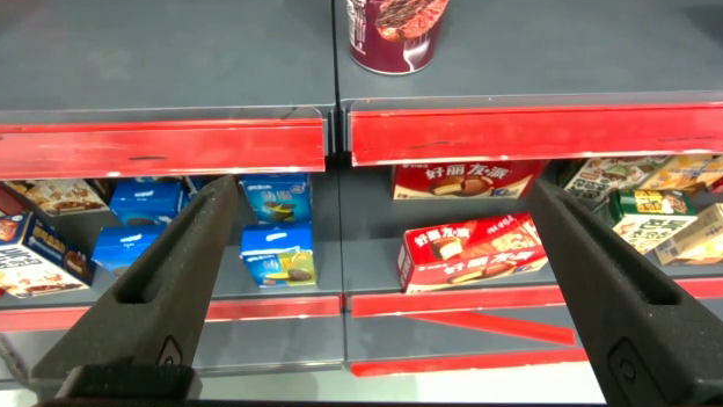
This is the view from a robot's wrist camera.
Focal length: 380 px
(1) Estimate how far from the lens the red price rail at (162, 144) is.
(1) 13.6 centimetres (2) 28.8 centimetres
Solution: (2) 28.8 centimetres
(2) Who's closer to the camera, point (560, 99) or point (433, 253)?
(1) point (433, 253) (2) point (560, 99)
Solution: (2) point (560, 99)
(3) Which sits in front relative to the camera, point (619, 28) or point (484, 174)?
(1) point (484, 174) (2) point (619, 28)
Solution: (2) point (619, 28)
